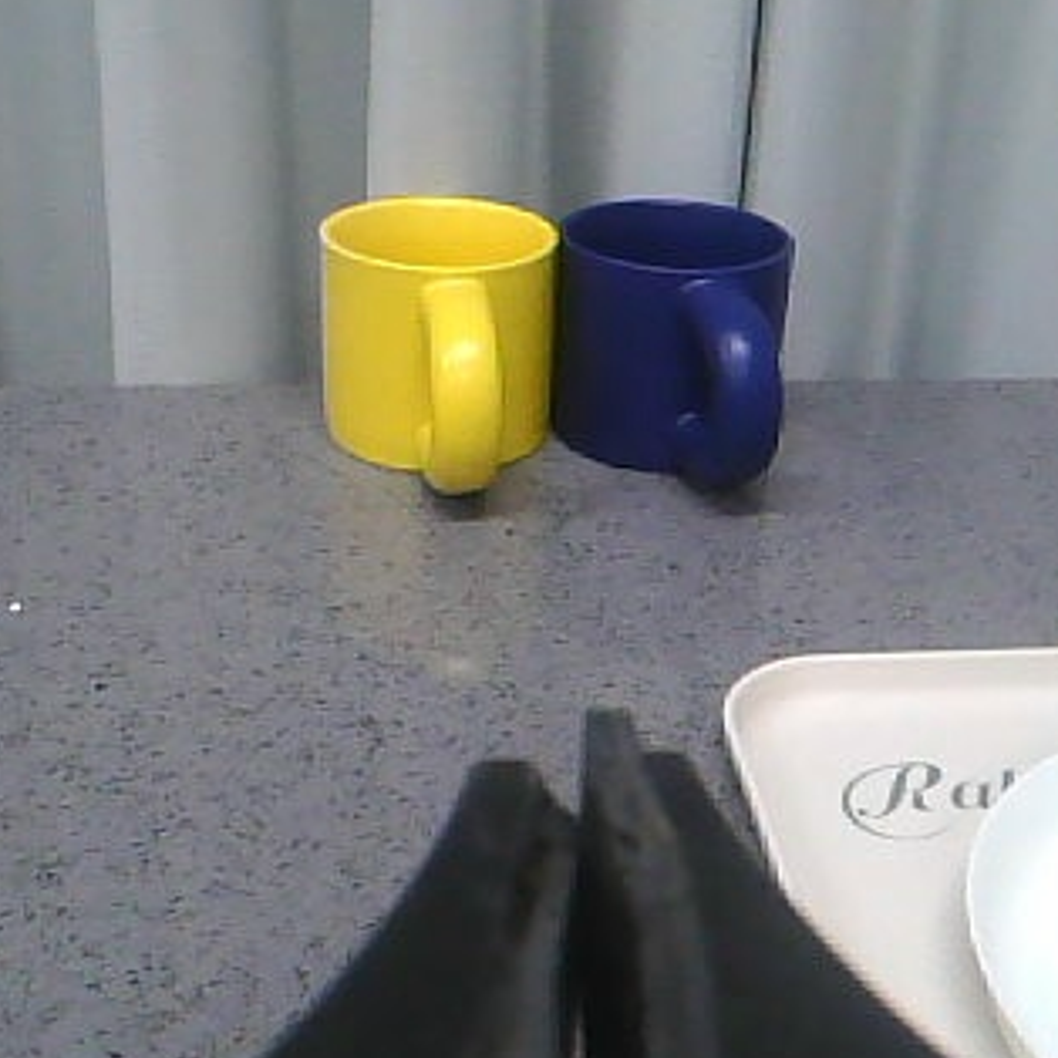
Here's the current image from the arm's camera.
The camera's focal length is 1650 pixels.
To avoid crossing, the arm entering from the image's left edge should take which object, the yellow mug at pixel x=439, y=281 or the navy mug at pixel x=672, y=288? the yellow mug
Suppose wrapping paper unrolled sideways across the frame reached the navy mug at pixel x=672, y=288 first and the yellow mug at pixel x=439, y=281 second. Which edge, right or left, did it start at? right
